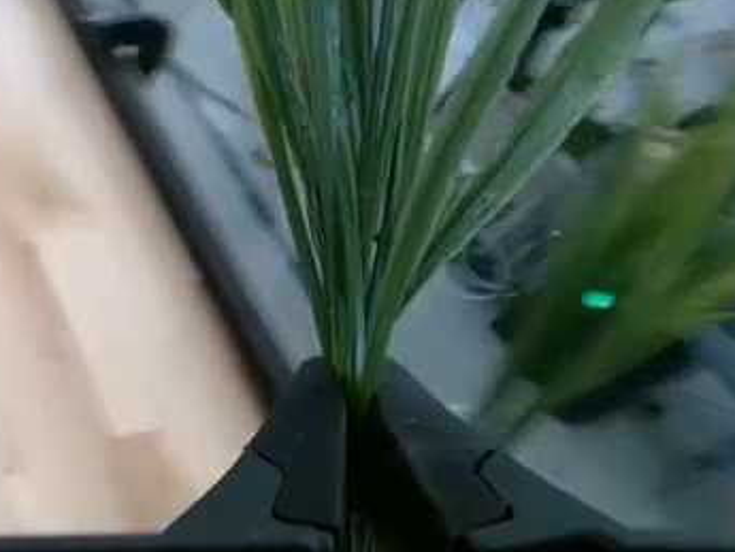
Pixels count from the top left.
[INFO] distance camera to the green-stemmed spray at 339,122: 9.4 centimetres
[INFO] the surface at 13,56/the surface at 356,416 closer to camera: the surface at 356,416
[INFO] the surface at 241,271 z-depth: 40.5 centimetres
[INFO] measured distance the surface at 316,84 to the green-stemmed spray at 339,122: 0.6 centimetres
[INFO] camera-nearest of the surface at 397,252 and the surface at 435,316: the surface at 397,252
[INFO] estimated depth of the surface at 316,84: 9.3 centimetres
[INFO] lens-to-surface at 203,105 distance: 243.7 centimetres
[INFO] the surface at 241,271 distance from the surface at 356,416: 32.7 centimetres
